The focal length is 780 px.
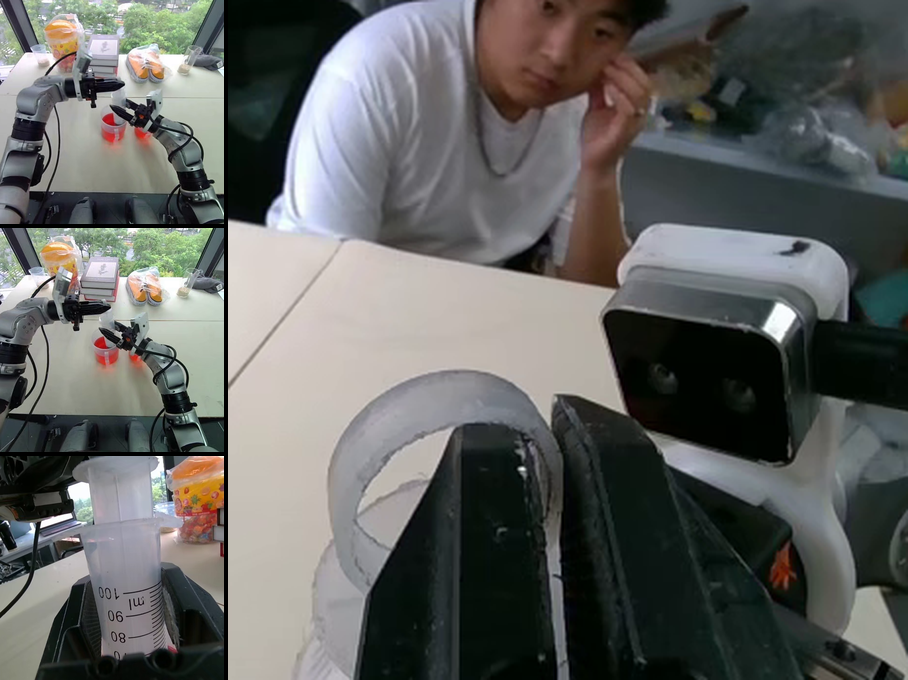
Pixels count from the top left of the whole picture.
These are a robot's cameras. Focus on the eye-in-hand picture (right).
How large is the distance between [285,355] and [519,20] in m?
0.53

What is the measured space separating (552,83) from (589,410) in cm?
86.0

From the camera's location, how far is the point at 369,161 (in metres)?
0.89

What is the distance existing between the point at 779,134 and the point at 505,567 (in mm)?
1599

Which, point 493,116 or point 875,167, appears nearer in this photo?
point 493,116

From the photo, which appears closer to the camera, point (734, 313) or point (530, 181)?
point (734, 313)

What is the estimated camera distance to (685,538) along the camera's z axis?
0.07 metres

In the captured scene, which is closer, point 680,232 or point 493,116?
point 680,232

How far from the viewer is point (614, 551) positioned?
6.8cm

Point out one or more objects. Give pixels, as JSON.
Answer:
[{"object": "pale ring", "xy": [428, 453]}]

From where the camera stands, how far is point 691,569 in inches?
2.65

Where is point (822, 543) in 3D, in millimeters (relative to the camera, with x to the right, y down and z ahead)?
(57, 46, 182)

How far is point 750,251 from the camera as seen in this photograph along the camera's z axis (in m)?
0.16

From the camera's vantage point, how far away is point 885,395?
0.507 ft

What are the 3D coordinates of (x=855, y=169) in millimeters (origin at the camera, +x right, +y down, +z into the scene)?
(528, -316, 1527)

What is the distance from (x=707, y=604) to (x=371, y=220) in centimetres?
90.8

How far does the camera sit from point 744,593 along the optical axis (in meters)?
0.07

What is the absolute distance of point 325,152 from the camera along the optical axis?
0.87 meters
